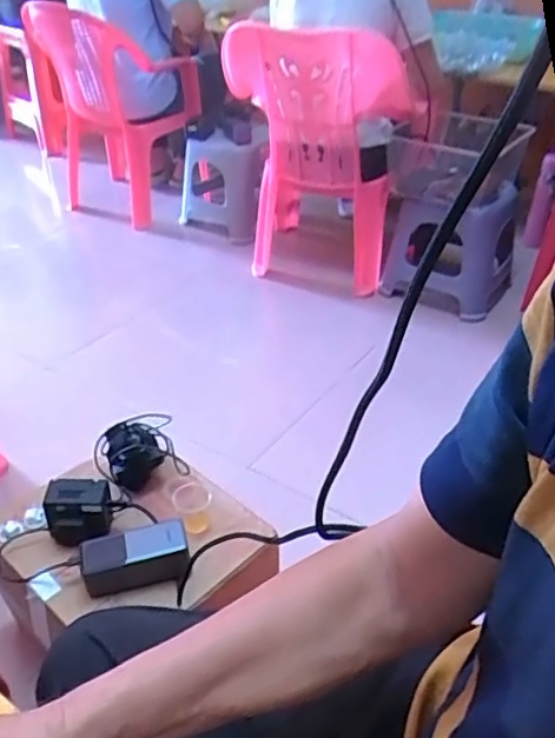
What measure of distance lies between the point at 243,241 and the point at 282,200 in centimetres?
19.5

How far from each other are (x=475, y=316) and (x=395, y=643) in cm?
145.2

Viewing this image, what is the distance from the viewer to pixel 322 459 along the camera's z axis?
1412 millimetres

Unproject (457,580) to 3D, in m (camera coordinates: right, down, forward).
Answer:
(0.106, 0.125, 0.386)

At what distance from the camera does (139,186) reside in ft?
7.101

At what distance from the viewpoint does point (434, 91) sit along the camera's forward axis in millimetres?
1682

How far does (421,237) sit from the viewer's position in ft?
6.155

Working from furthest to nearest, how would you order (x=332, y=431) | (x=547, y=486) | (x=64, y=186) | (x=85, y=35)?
(x=64, y=186) > (x=85, y=35) > (x=332, y=431) > (x=547, y=486)

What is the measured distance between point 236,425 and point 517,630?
127.7cm

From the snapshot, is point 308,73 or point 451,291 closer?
point 308,73

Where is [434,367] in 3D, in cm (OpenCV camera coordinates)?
(41.4, -0.3, 175.2)

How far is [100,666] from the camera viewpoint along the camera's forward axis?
1.823 ft

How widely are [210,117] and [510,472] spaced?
210.7 centimetres

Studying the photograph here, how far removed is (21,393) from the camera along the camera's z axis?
1.520 m

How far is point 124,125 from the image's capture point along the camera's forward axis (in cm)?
213.2

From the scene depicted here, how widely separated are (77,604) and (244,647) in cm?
49.5

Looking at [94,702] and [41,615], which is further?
[41,615]

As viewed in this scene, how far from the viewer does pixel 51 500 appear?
2.752 ft

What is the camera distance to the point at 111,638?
574mm

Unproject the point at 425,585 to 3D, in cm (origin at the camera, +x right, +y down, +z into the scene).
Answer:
(8.9, 13.0, 39.4)

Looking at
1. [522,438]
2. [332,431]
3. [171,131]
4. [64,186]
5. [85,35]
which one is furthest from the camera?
[64,186]

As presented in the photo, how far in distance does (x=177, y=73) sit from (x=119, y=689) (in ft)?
6.908

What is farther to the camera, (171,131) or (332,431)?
(171,131)
